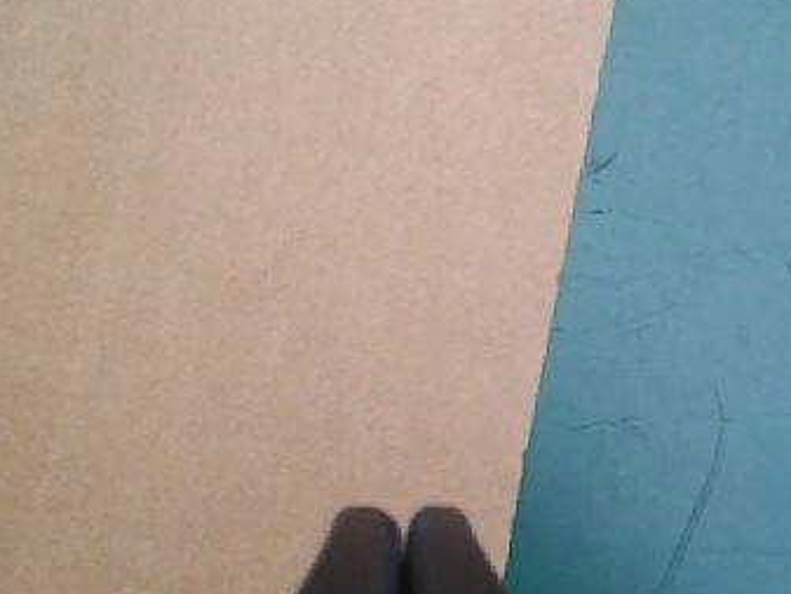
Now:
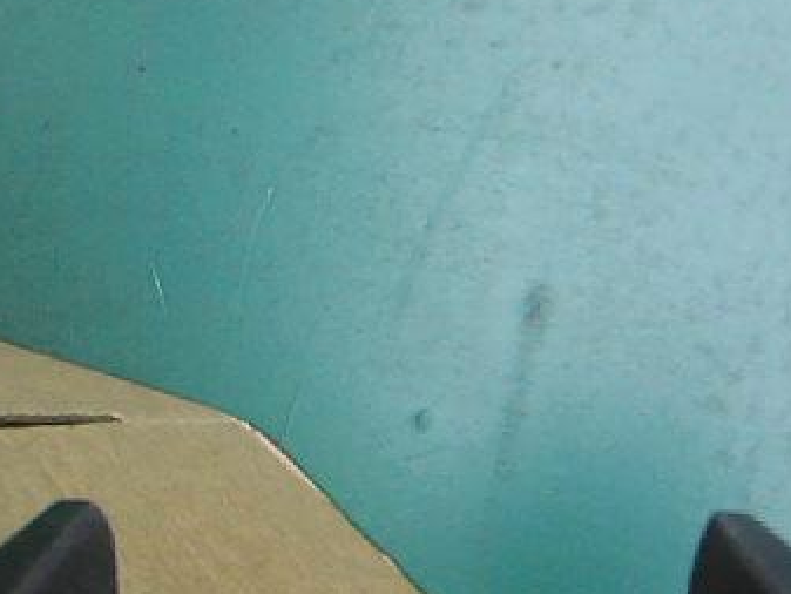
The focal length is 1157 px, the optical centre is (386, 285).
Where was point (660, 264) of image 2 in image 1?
out of view
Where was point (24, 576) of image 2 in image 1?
on the gripper
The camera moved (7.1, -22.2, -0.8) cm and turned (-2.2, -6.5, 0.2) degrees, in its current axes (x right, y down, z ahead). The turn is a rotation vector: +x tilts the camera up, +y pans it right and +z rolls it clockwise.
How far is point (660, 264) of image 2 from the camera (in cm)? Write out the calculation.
Match in image 1: out of view, so can't triangulate
Depth ≈ 26.7 cm
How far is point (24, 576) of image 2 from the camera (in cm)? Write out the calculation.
Match in image 1: it moves with the camera, so can't triangulate
Depth ≈ 10.0 cm
